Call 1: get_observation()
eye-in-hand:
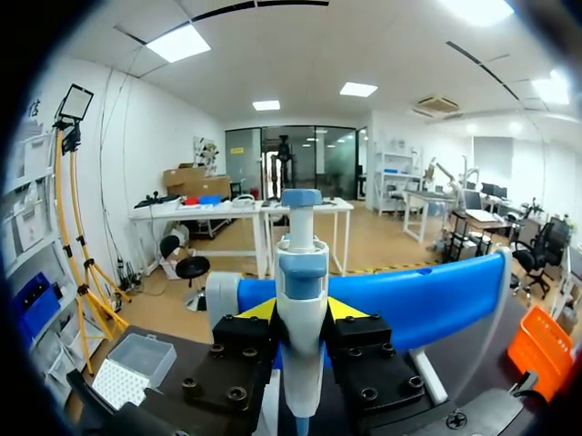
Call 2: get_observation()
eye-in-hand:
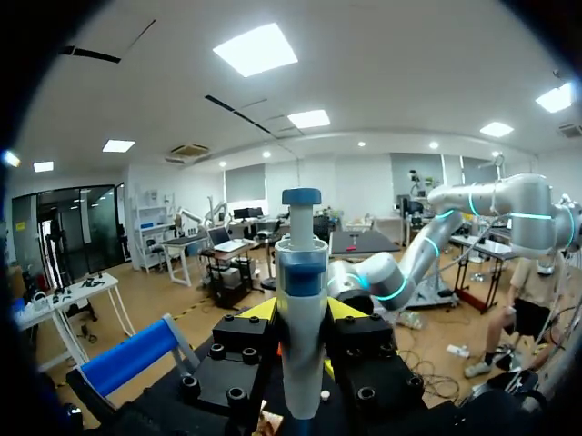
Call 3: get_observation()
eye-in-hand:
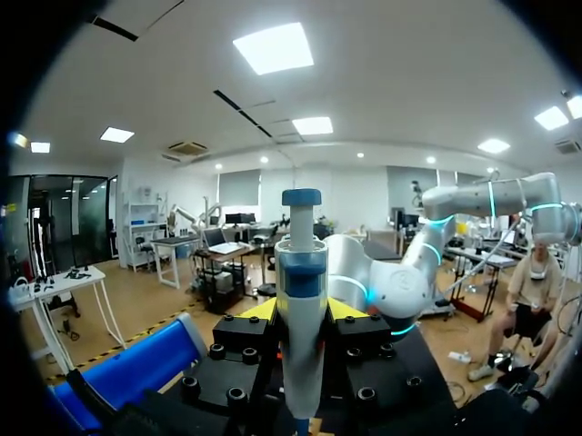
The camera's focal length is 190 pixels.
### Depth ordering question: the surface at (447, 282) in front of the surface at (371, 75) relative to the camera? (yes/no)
no

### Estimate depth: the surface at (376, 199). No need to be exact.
~5.0 m

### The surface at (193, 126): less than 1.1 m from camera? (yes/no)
no

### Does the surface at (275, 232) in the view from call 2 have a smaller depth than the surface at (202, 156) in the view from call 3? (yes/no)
yes

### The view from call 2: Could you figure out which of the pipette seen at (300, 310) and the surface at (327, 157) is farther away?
the surface at (327, 157)

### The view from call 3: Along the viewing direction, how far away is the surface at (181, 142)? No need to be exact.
~3.0 m

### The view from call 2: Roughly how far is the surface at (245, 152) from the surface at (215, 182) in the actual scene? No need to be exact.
~2.4 m

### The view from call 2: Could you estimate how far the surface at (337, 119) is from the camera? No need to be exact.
~2.9 m

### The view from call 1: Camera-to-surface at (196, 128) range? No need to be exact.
~3.4 m

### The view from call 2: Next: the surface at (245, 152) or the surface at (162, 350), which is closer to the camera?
the surface at (162, 350)

